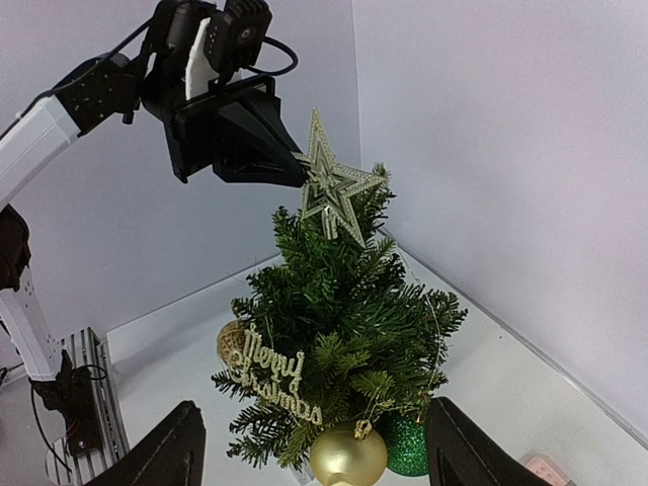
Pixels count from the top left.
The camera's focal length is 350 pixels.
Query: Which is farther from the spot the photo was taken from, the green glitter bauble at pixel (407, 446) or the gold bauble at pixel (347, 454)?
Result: The green glitter bauble is the farther one.
